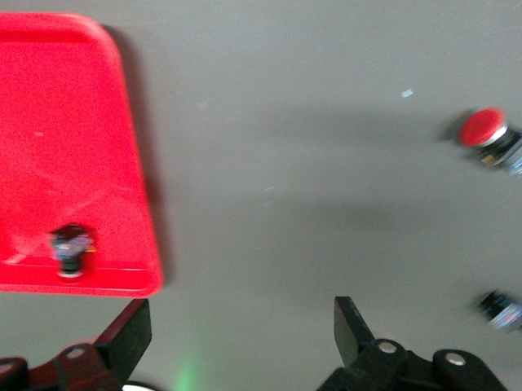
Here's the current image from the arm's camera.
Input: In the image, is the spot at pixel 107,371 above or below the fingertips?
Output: below
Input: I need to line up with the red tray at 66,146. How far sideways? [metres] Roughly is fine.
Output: 0.22 m left
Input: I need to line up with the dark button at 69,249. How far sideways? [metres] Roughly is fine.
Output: 0.23 m left
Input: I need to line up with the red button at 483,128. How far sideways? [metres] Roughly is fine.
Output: 0.22 m right
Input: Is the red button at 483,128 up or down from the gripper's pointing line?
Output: up
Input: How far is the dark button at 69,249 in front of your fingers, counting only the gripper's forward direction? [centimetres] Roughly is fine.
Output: 22 cm
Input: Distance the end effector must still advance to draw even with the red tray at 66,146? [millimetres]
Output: 204 mm
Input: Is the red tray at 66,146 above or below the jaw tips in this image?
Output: above
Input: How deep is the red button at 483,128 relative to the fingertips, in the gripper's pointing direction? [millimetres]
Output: 146 mm
